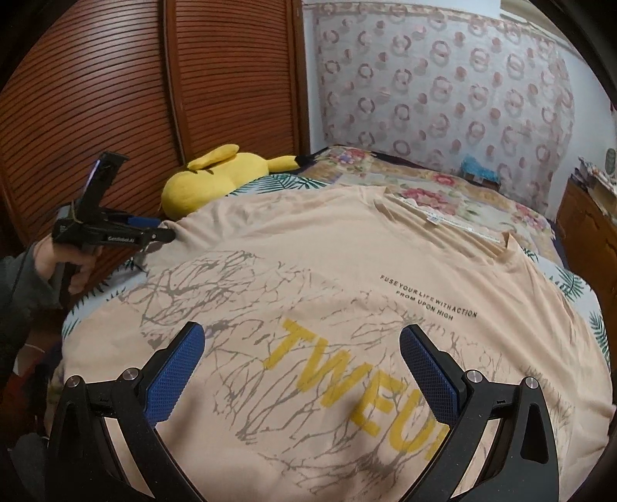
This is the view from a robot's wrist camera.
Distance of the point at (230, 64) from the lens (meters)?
0.69 m.

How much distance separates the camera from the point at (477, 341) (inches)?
6 in.

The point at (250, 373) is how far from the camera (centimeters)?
16 cm.

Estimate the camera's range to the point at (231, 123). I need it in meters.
0.83 m.

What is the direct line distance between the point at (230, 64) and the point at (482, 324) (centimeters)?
107 cm.

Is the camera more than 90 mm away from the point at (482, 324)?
Yes.

